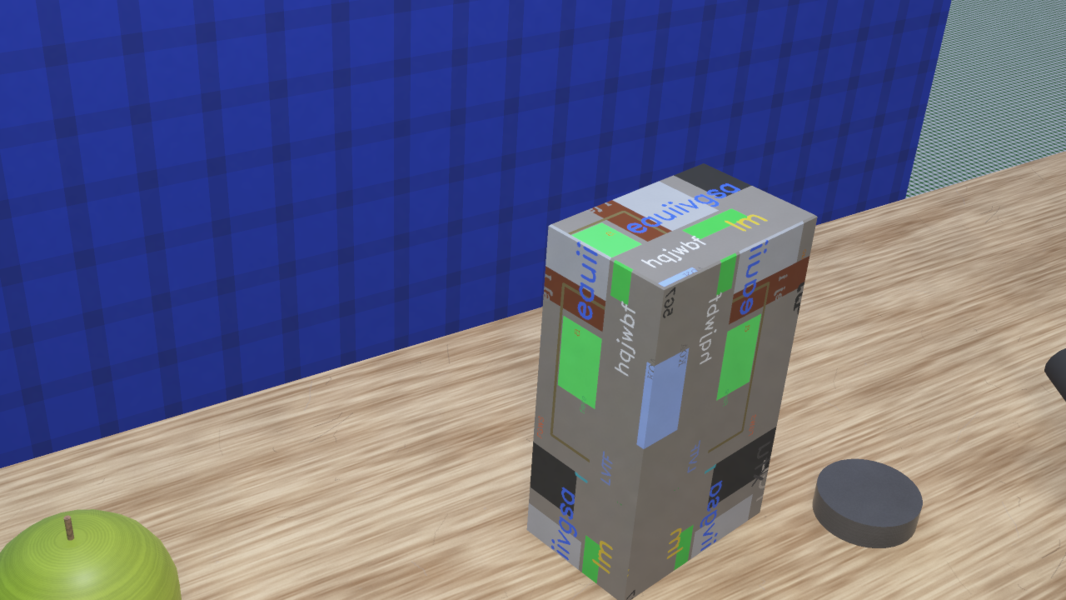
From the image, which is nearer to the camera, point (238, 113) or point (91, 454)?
point (91, 454)

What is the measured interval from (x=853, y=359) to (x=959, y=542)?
6.06 inches

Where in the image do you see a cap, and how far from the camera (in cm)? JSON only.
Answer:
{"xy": [867, 503], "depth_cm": 61.4}

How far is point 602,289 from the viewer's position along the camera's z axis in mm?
507

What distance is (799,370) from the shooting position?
731 millimetres

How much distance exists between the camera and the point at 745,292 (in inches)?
20.63

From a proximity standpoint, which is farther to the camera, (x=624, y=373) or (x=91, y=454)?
(x=91, y=454)

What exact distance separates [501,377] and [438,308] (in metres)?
0.380

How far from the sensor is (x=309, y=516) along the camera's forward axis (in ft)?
1.982

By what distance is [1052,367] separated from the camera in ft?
2.058

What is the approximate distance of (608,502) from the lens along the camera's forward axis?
550 millimetres

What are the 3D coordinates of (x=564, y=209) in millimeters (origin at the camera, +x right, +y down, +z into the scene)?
(27, -78, 1107)

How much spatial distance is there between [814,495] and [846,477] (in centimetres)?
1.8

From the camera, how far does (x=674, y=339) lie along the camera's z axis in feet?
1.643

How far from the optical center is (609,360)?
20.40 inches

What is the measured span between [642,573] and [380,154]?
19.56 inches

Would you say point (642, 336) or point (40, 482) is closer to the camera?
point (642, 336)

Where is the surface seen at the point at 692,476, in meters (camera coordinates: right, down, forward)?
(0.069, 0.076, 0.559)
